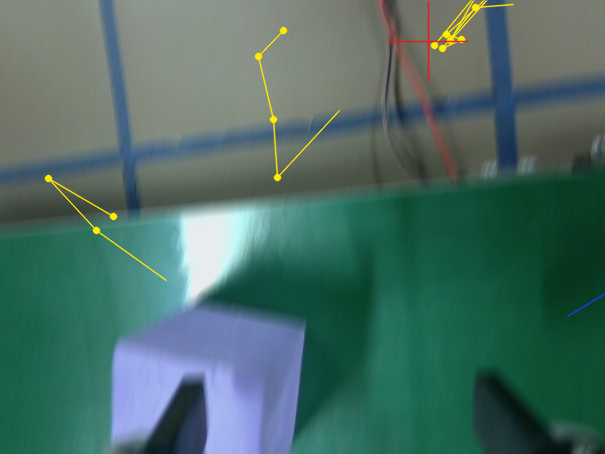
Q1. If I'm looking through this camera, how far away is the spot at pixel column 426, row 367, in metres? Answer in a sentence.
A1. The distance from the camera to the spot at pixel column 426, row 367 is 0.190 m.

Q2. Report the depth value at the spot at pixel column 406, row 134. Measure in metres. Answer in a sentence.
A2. The spot at pixel column 406, row 134 lies at roughly 0.248 m from the camera.

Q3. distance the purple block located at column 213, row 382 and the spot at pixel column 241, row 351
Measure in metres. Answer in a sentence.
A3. The direct distance between the purple block located at column 213, row 382 and the spot at pixel column 241, row 351 works out to 0.017 m.

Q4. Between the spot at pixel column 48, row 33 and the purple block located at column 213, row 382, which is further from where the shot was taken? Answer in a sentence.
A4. Measured from the camera, the farther of the purple block located at column 213, row 382 and the spot at pixel column 48, row 33 is the spot at pixel column 48, row 33.

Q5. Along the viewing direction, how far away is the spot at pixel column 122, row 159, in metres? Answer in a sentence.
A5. The distance from the camera to the spot at pixel column 122, row 159 comes out to 0.299 m.

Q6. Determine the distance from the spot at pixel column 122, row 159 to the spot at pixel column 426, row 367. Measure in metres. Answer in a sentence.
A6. The segment joining the spot at pixel column 122, row 159 and the spot at pixel column 426, row 367 has a length of 0.234 m.

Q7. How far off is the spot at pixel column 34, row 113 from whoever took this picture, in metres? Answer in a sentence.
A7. The photo places the spot at pixel column 34, row 113 at a depth of 0.315 m.

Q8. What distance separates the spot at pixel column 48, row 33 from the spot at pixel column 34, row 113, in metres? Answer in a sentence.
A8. The distance from the spot at pixel column 48, row 33 to the spot at pixel column 34, row 113 is 0.056 m.

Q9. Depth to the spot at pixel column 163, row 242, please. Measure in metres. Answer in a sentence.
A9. The camera sees the spot at pixel column 163, row 242 at a depth of 0.215 m.

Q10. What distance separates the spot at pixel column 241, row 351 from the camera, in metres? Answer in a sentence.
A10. The spot at pixel column 241, row 351 appears at a camera distance of 0.172 m.

